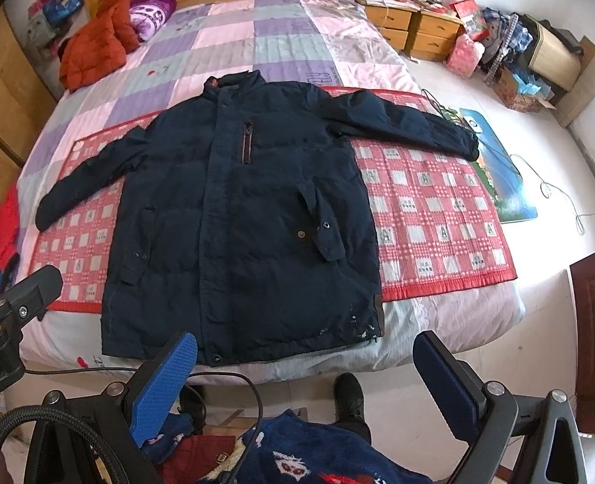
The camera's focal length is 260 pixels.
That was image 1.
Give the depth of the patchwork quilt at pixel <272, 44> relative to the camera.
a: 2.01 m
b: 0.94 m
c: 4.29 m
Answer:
b: 0.94 m
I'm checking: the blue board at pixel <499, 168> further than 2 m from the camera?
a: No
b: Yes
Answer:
a: No
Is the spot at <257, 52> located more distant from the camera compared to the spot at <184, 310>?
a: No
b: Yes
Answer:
b: Yes
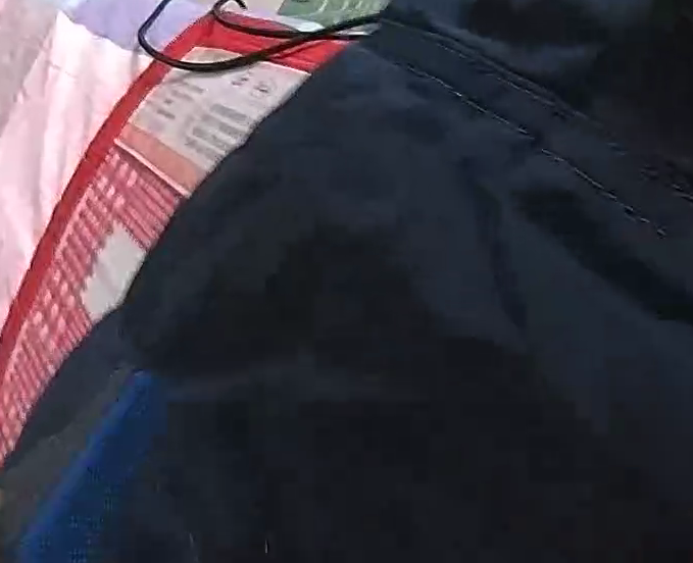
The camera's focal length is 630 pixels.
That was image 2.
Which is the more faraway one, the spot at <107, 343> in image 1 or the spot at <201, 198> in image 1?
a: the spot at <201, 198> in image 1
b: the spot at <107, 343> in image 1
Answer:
a: the spot at <201, 198> in image 1
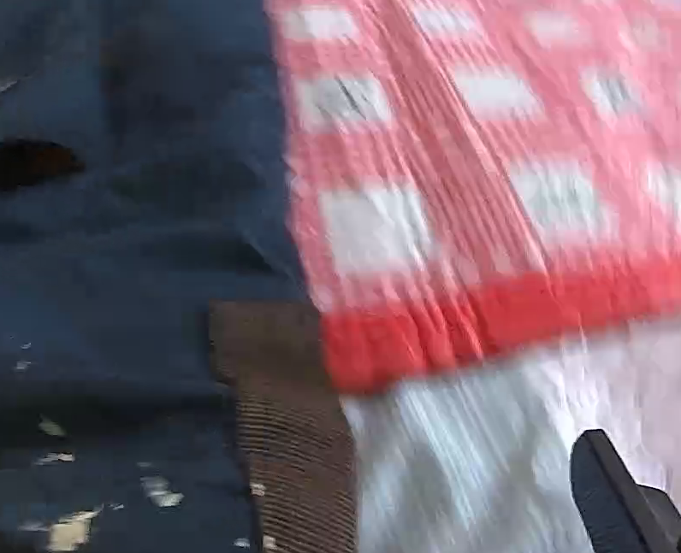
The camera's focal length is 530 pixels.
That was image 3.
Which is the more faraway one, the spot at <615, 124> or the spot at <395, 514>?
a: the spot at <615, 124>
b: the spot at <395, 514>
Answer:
a: the spot at <615, 124>
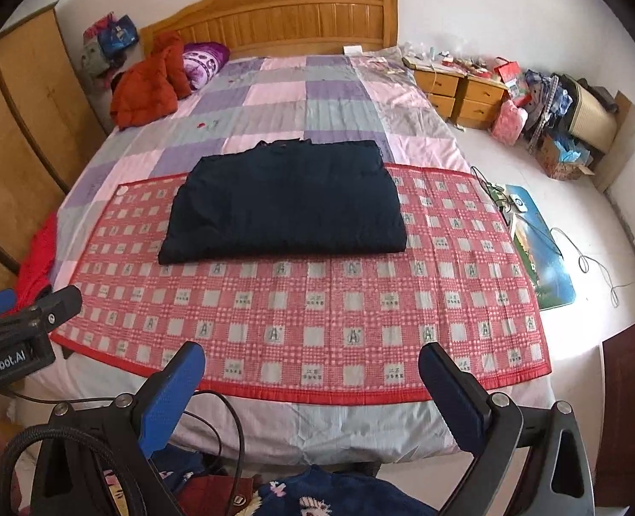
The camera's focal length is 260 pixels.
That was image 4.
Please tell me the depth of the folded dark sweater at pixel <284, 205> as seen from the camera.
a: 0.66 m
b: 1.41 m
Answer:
a: 0.66 m
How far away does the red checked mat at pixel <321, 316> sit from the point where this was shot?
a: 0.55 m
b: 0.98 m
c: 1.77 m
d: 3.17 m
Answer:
a: 0.55 m
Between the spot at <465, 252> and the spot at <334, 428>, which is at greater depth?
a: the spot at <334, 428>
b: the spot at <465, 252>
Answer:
b: the spot at <465, 252>
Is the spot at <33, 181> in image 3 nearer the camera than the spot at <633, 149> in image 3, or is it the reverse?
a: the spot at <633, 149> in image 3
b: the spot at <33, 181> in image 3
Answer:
b: the spot at <33, 181> in image 3
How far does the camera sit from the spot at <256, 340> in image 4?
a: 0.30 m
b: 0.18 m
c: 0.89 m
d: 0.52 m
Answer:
d: 0.52 m
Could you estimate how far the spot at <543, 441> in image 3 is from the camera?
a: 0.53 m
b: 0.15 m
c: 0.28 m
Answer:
b: 0.15 m
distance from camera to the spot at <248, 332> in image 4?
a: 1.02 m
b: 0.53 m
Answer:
b: 0.53 m
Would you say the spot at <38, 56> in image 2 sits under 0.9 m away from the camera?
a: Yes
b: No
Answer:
a: Yes
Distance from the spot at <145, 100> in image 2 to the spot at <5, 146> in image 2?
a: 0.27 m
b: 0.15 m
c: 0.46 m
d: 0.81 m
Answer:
a: 0.27 m
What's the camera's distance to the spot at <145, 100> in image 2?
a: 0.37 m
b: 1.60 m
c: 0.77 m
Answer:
a: 0.37 m
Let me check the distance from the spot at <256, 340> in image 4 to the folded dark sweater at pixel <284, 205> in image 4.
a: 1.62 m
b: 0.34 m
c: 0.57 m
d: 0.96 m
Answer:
b: 0.34 m
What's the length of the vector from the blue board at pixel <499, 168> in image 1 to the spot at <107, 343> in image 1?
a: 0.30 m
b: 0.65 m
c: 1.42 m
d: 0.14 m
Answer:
c: 1.42 m
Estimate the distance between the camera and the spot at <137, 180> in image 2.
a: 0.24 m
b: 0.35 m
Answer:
b: 0.35 m
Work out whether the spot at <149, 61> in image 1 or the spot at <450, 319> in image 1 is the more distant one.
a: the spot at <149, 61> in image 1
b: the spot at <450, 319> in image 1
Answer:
a: the spot at <149, 61> in image 1
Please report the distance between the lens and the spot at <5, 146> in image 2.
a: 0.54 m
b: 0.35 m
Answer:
a: 0.54 m
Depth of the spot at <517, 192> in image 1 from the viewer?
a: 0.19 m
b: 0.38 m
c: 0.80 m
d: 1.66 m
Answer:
c: 0.80 m
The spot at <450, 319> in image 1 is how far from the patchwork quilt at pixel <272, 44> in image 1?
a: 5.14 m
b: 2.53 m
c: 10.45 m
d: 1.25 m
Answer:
d: 1.25 m
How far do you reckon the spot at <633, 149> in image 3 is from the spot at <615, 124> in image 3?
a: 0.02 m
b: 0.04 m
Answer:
a: 0.02 m
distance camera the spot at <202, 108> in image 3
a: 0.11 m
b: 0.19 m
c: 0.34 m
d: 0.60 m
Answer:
b: 0.19 m
